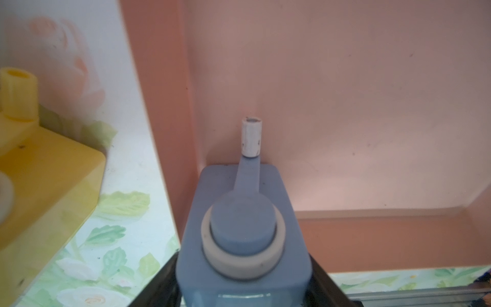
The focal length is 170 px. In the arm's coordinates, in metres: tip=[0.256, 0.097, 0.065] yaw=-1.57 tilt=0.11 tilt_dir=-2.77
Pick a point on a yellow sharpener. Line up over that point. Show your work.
Yellow sharpener: pixel (52, 170)
Going straight down, the gripper lands at: (239, 190)
Gap right in the image ~ -0.101 m
Gap up in the image ~ 0.041 m
Image right, in the arm's axes = (cos(yaw), sin(yaw)) = (cos(-1.57), sin(-1.57)) = (0.001, -1.000)
Image up, in the arm's axes = (-sin(yaw), cos(yaw)) = (1.000, 0.001)
Move = gap right * image right + gap up * image up = -0.101 * (0.001, -1.000) + 0.041 * (1.000, 0.001) = (0.041, 0.101) m
Target = tip + move = (0.256, 0.097) + (0.041, 0.101) = (0.297, 0.198) m
Distance to move = sqrt(0.041**2 + 0.101**2) = 0.109 m
Lined up to begin with (within 0.02 m)? 0.109 >= 0.02, so no
